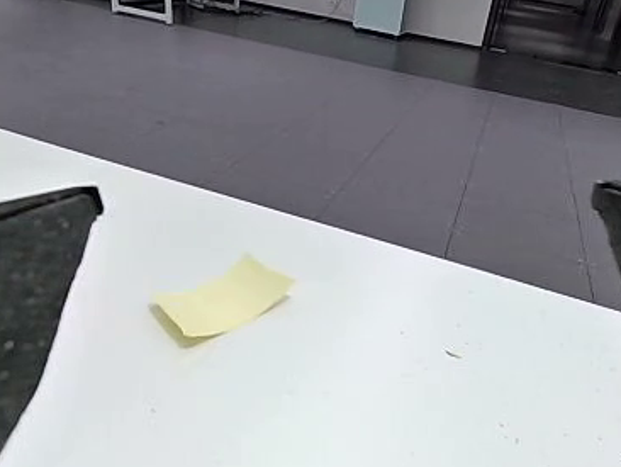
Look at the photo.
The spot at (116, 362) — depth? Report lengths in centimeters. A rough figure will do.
32 centimeters or so.
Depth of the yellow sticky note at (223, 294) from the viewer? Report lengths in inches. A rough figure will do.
15 inches.
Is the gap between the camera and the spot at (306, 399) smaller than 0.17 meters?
no
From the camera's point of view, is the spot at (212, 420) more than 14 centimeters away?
yes
